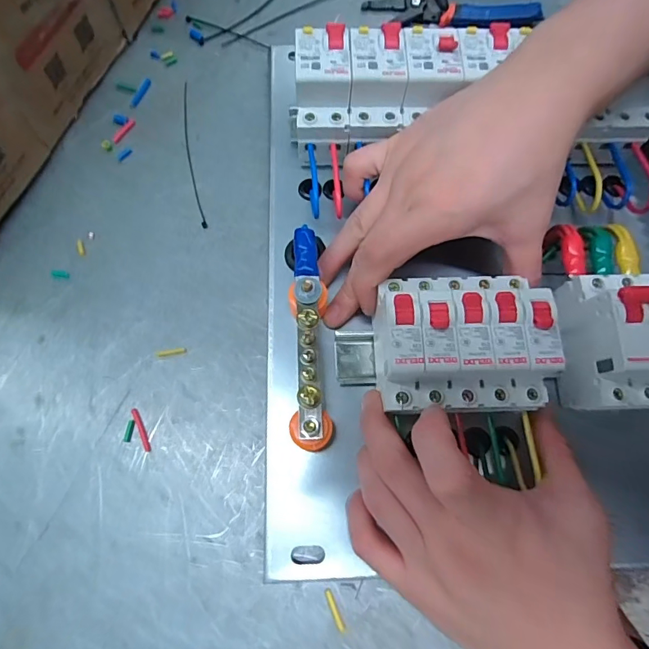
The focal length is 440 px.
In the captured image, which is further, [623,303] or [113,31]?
[113,31]

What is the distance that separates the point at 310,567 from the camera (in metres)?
0.260

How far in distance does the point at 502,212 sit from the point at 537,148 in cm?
3.8

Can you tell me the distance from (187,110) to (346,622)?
0.401m

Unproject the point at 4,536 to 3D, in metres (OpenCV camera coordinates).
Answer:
(-0.196, 0.130, 0.272)

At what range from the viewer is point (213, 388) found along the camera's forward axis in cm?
30.5

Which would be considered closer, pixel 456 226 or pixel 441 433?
pixel 441 433

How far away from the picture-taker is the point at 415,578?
23.1 centimetres

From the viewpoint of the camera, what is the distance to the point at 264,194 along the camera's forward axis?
0.357 m

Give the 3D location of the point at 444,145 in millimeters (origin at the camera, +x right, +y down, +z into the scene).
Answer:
(69, -103, 256)

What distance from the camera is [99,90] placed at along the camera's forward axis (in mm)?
385

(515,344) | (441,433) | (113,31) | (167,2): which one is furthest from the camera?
(167,2)

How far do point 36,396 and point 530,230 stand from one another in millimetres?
334

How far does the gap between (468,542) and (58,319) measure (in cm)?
30.2

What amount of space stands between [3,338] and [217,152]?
21.3cm

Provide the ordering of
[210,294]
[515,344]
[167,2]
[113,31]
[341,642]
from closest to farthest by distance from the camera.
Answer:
[515,344] < [341,642] < [210,294] < [113,31] < [167,2]

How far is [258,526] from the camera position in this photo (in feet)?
0.902

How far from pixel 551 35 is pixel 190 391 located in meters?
0.306

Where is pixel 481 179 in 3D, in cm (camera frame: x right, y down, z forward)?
(8.7, -8.0, 24.5)

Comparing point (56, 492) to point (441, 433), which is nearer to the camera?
point (441, 433)

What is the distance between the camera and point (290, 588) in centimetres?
26.4

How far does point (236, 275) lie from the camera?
334 millimetres

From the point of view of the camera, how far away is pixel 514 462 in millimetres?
272
